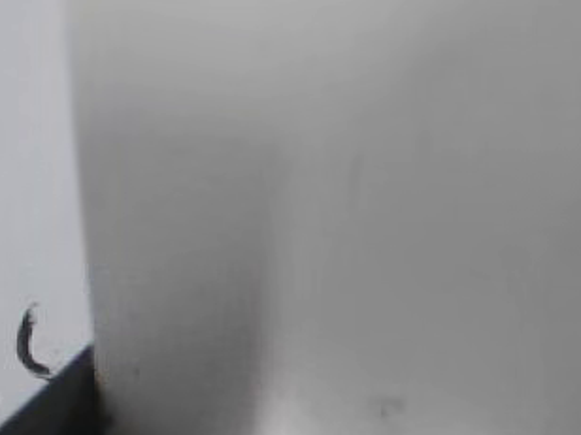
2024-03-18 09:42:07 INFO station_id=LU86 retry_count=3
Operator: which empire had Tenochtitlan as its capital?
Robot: The Aztec Empire
Operator: Find the distance between the spot @ column 381, row 215 and the camera. [cm]
Robot: roughly 10 cm
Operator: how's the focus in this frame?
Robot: Most of the frame is badly out of focus.
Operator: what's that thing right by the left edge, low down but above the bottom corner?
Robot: It's a small, dark, curved mark or sliver on a pale surface, but I can't tell exactly what it is.
Operator: At what distance from the camera does the spot at pixel column 340, row 125 appear, in cm?
Robot: roughly 10 cm
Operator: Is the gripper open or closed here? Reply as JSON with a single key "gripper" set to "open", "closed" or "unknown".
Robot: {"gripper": "unknown"}
Operator: Camera distance of the spot at pixel column 134, row 91, in cm?
Robot: roughly 10 cm
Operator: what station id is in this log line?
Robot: The station id is LU86.
